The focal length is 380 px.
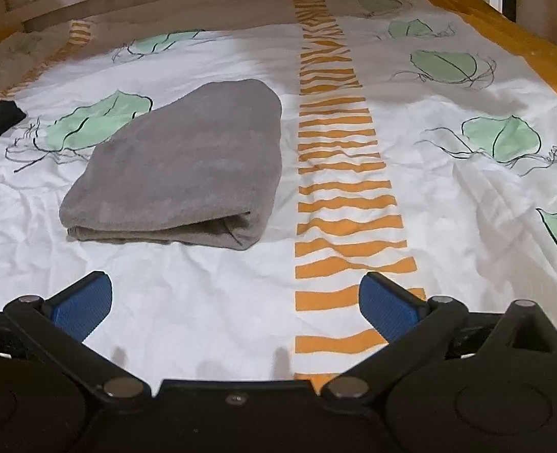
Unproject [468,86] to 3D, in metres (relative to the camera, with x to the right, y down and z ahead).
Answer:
(0.312, -0.214, 0.528)

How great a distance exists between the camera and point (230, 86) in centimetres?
43.2

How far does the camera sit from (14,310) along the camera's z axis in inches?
2.94

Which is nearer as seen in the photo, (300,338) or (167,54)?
(300,338)

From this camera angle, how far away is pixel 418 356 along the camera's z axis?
7.0 centimetres

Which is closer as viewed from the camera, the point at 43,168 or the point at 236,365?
the point at 236,365

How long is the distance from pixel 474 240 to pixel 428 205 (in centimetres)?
6.3

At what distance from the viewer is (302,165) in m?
0.42

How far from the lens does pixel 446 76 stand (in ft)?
1.83

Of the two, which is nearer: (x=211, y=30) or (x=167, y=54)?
(x=167, y=54)

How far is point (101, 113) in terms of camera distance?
2.145ft

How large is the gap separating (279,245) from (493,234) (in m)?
0.18

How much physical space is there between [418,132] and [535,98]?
23.1cm

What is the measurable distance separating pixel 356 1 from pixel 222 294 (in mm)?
1054

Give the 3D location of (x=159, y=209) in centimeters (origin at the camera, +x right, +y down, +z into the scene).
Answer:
(-10.4, -1.4, 32.0)

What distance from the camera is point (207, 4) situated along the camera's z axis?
111.3 cm

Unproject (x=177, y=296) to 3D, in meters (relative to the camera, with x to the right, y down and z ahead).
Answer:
(-0.078, 0.056, 0.291)

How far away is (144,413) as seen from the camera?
0.173 ft

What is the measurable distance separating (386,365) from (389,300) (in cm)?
4.8

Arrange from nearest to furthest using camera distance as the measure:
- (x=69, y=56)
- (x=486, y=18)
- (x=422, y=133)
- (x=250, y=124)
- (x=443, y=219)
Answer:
1. (x=443, y=219)
2. (x=250, y=124)
3. (x=422, y=133)
4. (x=486, y=18)
5. (x=69, y=56)

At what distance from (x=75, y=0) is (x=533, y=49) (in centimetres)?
150.6

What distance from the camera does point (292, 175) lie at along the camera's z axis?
1.337 feet

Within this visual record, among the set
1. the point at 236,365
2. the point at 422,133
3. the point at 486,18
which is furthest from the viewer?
the point at 486,18
